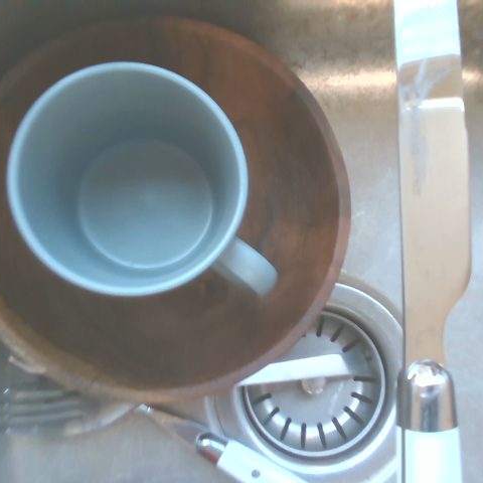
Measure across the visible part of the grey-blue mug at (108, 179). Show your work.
True size ≈ 8.8 cm
Endpoints: (7, 179), (247, 179)
Apparent size = 247 - 7 = 240 px
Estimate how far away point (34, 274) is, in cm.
28.9
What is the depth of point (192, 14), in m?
0.287
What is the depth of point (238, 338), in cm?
30.3
